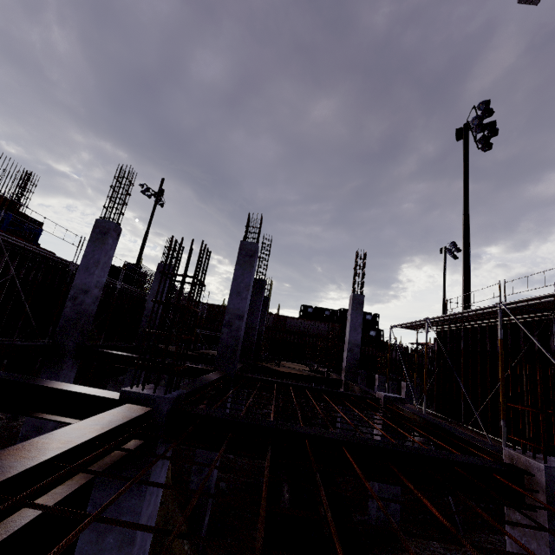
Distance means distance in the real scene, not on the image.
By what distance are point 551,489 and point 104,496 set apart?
4997mm

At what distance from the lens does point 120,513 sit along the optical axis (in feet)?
10.1

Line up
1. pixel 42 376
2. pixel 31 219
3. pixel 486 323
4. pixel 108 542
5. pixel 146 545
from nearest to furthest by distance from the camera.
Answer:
pixel 108 542 < pixel 146 545 < pixel 42 376 < pixel 486 323 < pixel 31 219

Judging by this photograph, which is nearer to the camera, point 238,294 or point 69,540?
point 69,540

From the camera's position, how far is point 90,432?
2.34 meters

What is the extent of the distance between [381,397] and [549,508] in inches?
220

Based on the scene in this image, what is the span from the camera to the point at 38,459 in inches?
70.5

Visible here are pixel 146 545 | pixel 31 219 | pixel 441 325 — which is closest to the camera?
pixel 146 545

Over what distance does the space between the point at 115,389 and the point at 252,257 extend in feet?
45.8

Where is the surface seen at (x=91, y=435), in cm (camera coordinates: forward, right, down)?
(228, -153, 130)

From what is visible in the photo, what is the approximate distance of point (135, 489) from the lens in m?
3.12

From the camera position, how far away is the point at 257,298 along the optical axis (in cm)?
1377

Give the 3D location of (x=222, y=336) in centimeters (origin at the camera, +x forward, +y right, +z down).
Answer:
(843, -167, 180)

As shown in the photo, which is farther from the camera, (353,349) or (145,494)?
(353,349)

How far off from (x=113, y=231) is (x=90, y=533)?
8597 millimetres

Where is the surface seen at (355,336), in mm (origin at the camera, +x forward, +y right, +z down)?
(13297, 3719, 2805)

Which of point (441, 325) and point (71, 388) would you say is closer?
point (71, 388)

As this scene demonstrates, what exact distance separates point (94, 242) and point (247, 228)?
16.7 feet

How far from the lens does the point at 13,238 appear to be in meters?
10.4

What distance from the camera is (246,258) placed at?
9039 millimetres

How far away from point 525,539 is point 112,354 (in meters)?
9.65

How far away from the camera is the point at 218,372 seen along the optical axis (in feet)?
25.8

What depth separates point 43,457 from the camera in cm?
182
